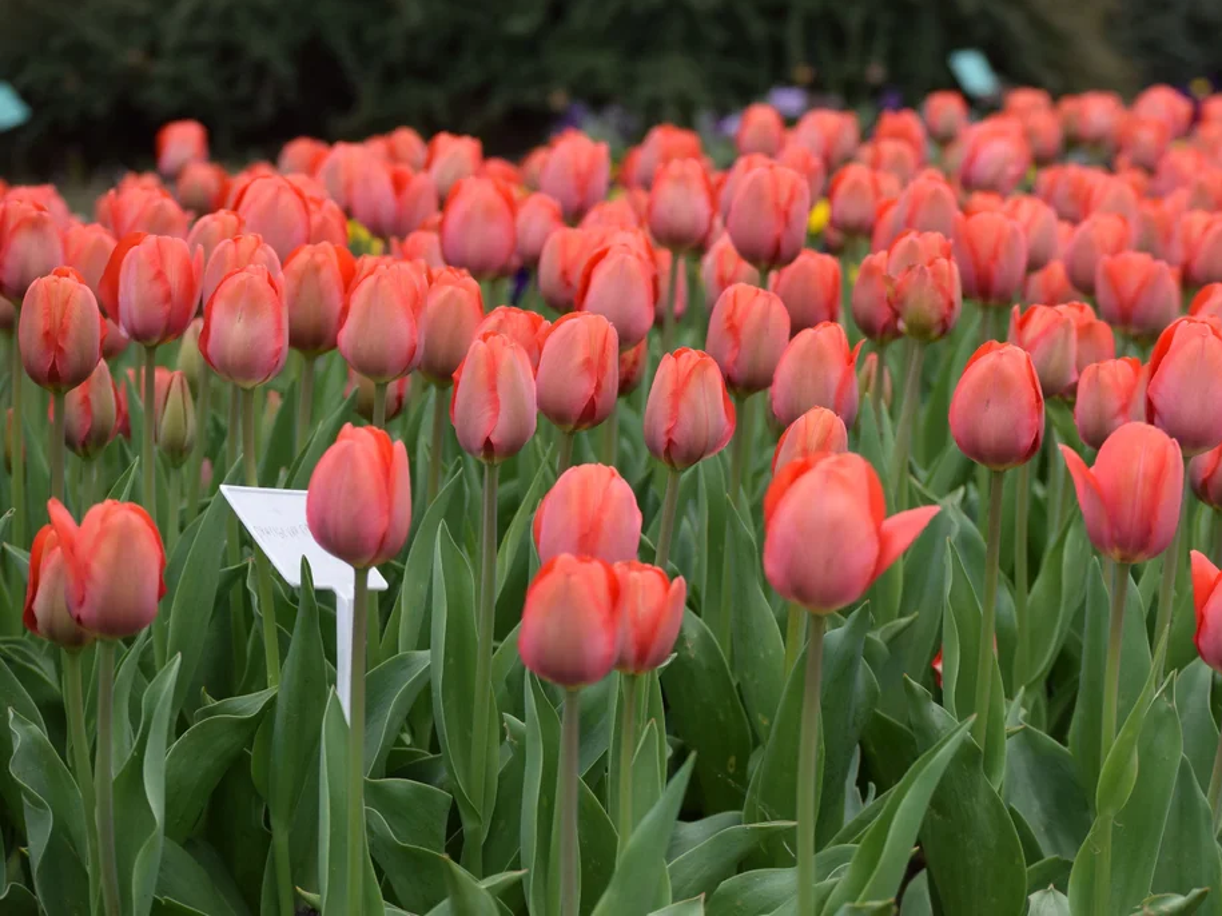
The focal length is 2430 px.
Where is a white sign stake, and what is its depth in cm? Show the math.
Location: (295, 549)
Opposite edges: (246, 485), (347, 721)
Size in the image = sqrt((347 - 246)^2 + (721 - 485)^2) = 257 px
Actual size: about 15.0 cm
Distance = focal length * actual size / size in the image = 2430 * 15.0 / 257 = 141.8 cm
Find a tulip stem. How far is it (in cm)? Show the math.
Location: (357, 747)
Opposite edges: (354, 911), (359, 569)
Size in the image = sqrt((359 - 354)^2 + (911 - 569)^2) = 342 px
Actual size: about 18.7 cm
Distance = focal length * actual size / size in the image = 2430 * 18.7 / 342 = 132.9 cm
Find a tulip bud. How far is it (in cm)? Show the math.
Location: (835, 518)
Opposite edges: (777, 592), (878, 477)
Size in the image = sqrt((878 - 777)^2 + (592 - 477)^2) = 153 px
Actual size: about 7.7 cm
Distance = focal length * actual size / size in the image = 2430 * 7.7 / 153 = 122.3 cm
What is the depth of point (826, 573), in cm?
122.5
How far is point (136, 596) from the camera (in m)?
1.310
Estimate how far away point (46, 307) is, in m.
1.564
